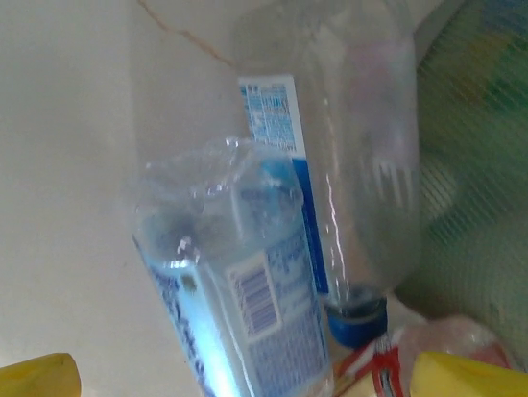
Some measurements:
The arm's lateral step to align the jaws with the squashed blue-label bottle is 2 mm left.
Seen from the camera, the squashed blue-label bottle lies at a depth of 124 mm.
